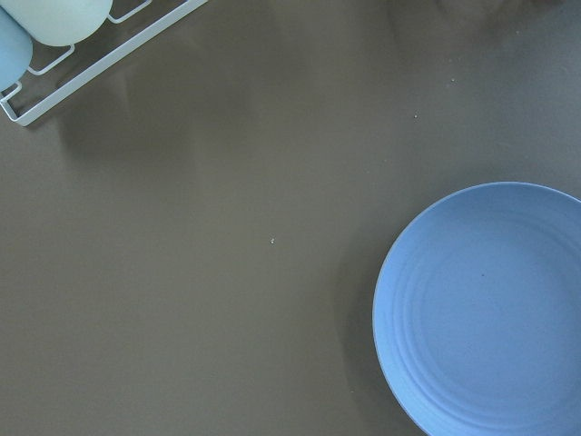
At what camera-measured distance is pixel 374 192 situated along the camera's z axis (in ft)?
1.242

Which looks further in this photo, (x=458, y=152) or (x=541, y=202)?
(x=458, y=152)

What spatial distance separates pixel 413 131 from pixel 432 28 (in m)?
0.100

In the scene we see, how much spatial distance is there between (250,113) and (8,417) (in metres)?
0.342

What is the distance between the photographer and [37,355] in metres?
0.371

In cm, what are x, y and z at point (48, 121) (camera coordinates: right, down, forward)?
(-22.8, -9.3, 39.6)

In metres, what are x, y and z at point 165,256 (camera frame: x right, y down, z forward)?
(-0.112, 0.032, 0.378)

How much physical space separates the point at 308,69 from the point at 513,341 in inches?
11.79

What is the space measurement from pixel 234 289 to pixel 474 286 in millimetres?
207

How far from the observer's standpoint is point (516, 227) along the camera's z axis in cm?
36.3

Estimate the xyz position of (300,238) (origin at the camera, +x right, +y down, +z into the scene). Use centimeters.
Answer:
(0.9, 1.6, 37.6)

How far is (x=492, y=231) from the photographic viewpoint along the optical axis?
0.366m

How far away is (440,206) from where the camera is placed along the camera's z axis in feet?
1.165

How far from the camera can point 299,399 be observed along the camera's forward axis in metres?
0.360

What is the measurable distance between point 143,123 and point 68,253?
5.37 inches

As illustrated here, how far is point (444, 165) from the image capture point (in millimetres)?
379

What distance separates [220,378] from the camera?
1.193 feet

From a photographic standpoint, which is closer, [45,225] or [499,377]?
[499,377]

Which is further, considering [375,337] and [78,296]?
[78,296]

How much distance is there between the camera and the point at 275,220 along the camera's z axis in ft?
1.242

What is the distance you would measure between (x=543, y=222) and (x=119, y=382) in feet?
1.276
